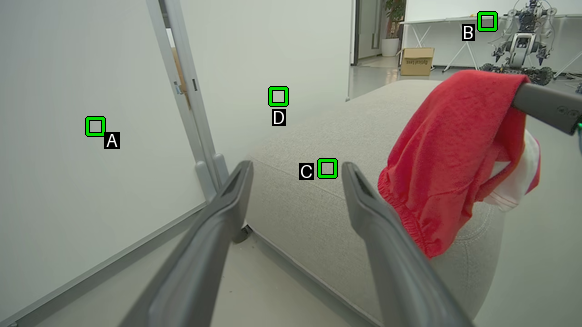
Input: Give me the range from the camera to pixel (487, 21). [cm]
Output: 277.7
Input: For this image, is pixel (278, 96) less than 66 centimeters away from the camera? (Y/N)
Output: N.
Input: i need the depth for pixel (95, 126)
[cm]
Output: 52.3
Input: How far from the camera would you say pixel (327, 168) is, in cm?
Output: 45.1
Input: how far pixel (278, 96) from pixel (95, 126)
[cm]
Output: 62.8
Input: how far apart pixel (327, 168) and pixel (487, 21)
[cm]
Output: 383.7
